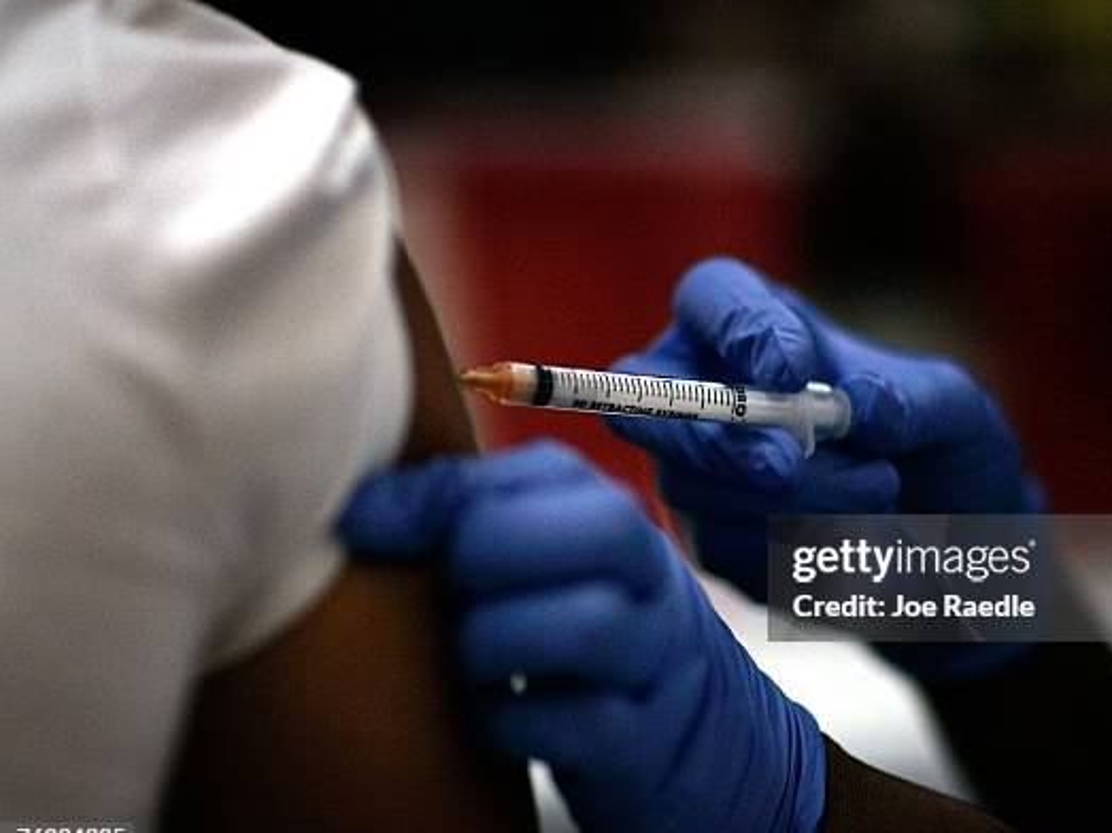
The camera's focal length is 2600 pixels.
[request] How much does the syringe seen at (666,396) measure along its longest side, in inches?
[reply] 3.6 in
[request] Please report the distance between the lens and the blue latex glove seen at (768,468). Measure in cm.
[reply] 65.0 cm
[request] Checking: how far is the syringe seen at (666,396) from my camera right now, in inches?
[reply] 24.2 in
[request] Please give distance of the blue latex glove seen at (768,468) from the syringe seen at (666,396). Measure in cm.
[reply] 4.7 cm
